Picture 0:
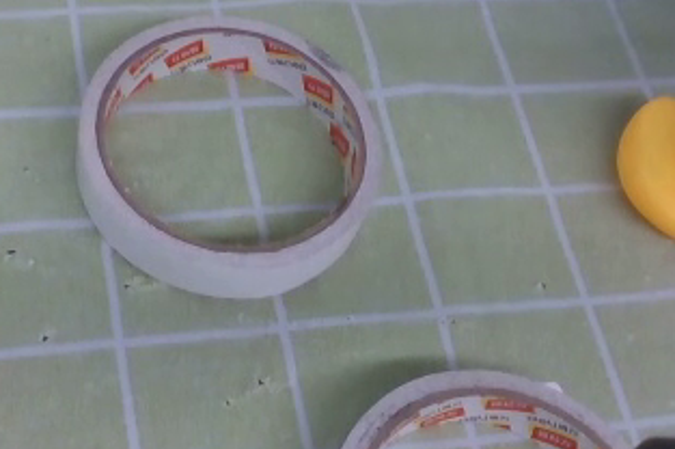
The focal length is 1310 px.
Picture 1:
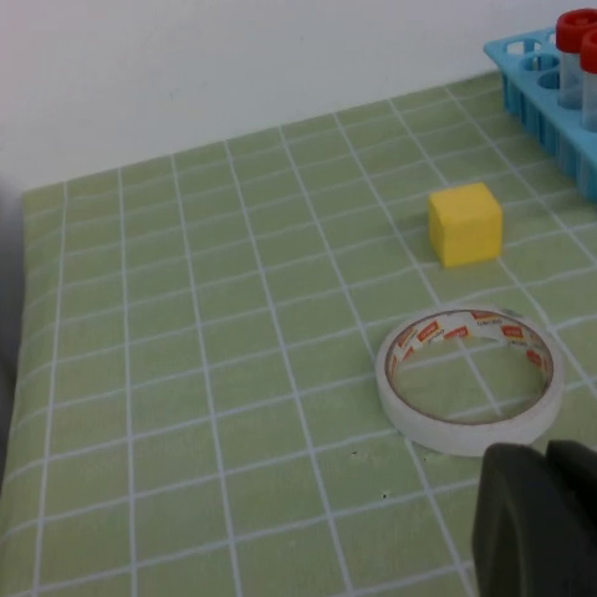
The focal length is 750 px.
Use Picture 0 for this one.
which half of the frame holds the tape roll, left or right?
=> left
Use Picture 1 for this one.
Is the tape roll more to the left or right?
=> right
